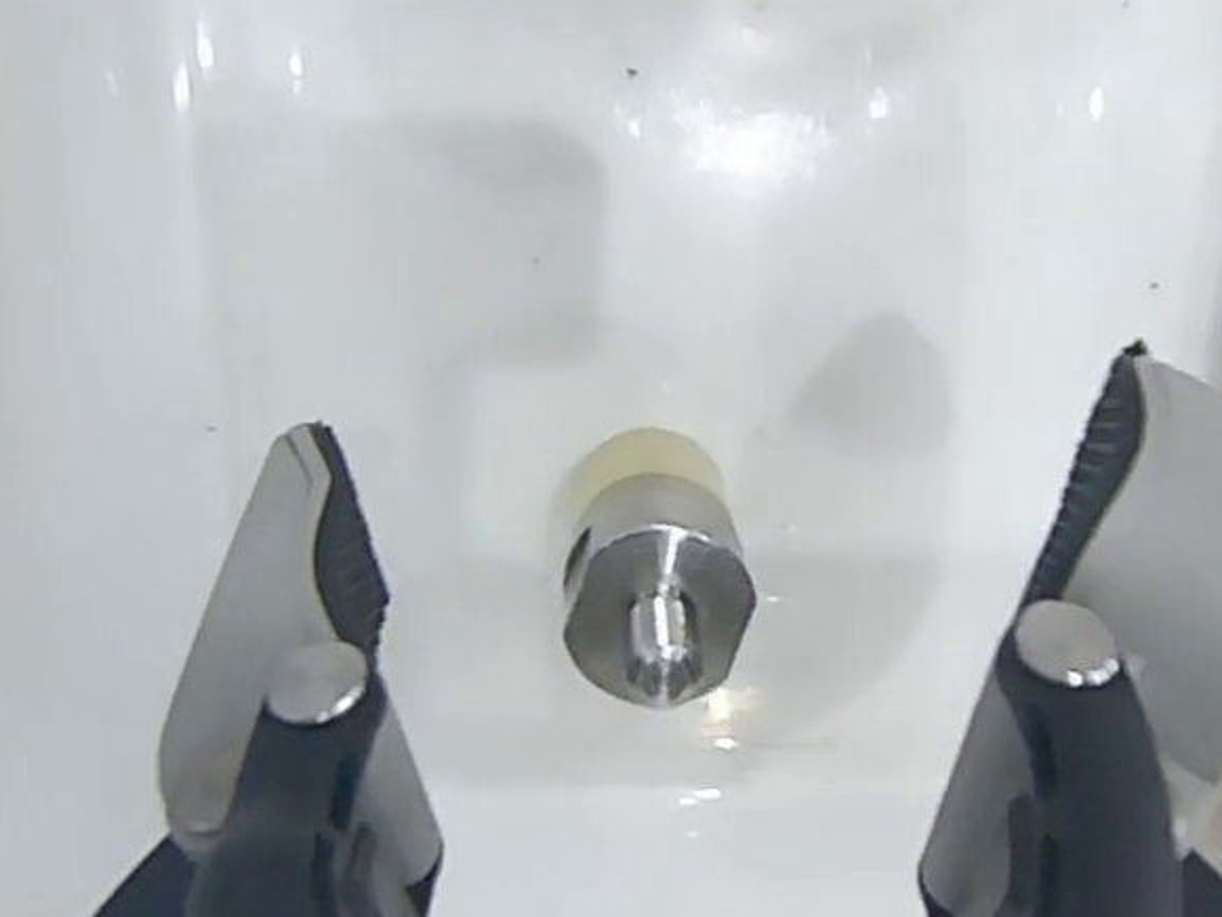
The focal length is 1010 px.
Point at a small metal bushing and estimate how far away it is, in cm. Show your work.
Pixel: (659, 596)
Edges: (566, 558), (750, 619)
Size in the image = √((750 - 566)² + (619 - 558)²) = 194 px
Actual size ≈ 2.5 cm
Depth = focal length × actual size / size in the image = 1010 × 2.5 / 194 = 13.0 cm
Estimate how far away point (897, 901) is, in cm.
20.0
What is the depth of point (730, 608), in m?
0.13
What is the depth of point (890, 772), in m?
0.19
